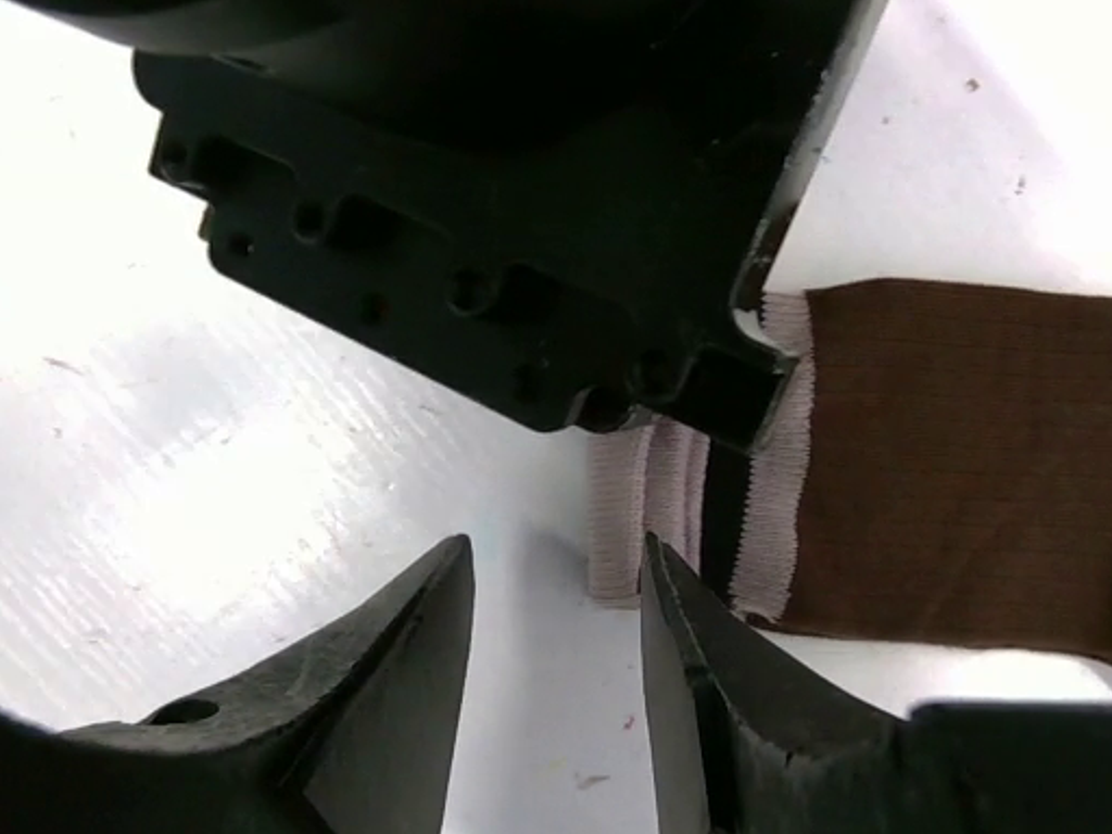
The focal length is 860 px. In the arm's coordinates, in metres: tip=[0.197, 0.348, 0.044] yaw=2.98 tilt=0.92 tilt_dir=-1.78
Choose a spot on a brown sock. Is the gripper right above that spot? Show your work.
Brown sock: pixel (1013, 470)
Spot straight below the gripper: (549, 548)
Gap right in the picture ≈ 0.104 m
Gap up in the picture ≈ 0.017 m
Picture right, in the arm's axes = (cos(yaw), sin(yaw)) = (cos(2.98), sin(2.98)) = (-0.987, 0.161)
Picture up, in the arm's axes = (-sin(yaw), cos(yaw)) = (-0.161, -0.987)
Move = gap right · picture right + gap up · picture up = 0.104 · (-0.987, 0.161) + 0.017 · (-0.161, -0.987) = (-0.105, 0.000) m
Target = tip + move = (0.197, 0.348) + (-0.105, 0.000) = (0.092, 0.348) m
Distance to move = √((-0.105)² + 0.000²) = 0.105 m
Lined up (within 0.02 m)? 0.105 ≥ 0.02, so no
